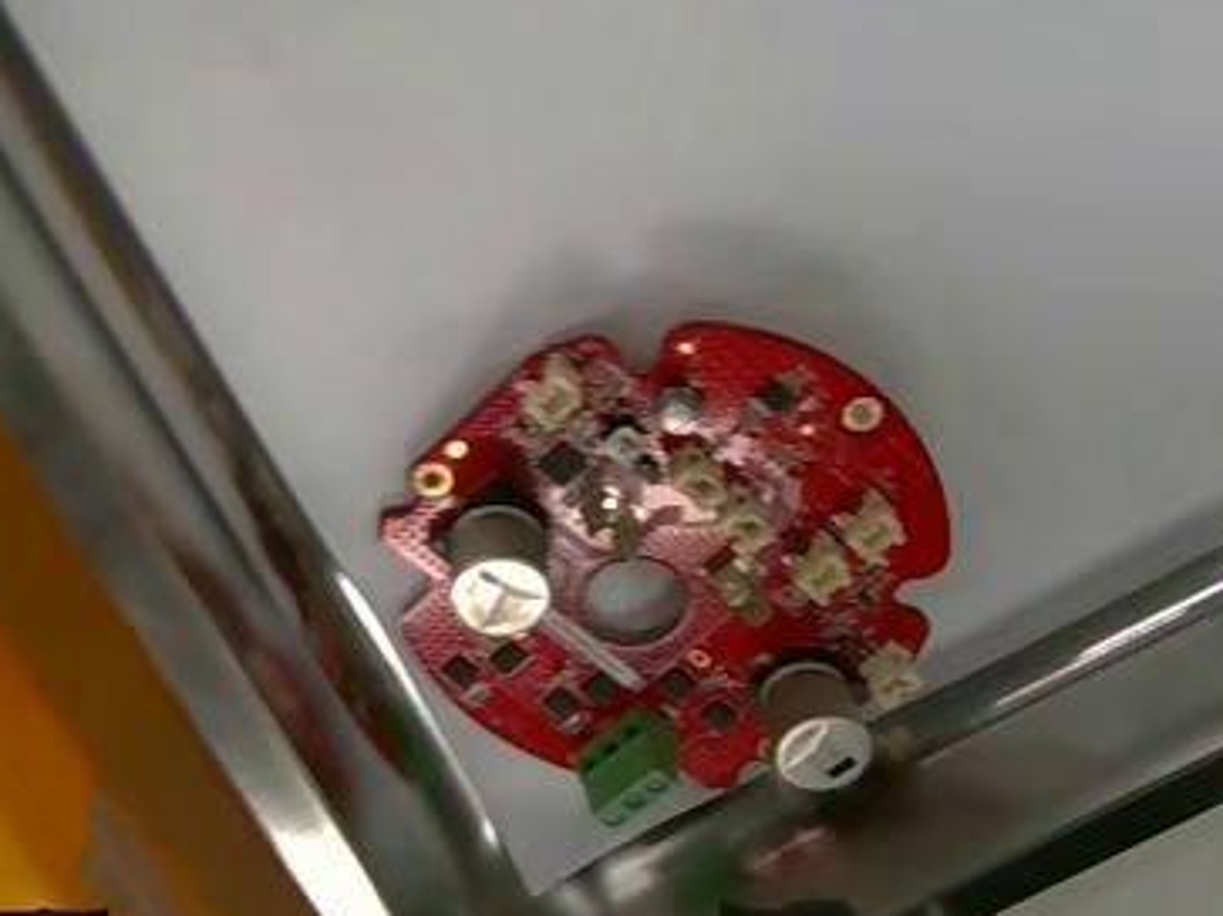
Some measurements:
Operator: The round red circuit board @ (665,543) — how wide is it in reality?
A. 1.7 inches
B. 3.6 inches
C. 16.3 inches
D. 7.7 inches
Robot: B.
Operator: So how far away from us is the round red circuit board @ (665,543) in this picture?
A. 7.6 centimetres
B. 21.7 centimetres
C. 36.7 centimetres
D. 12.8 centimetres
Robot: B.
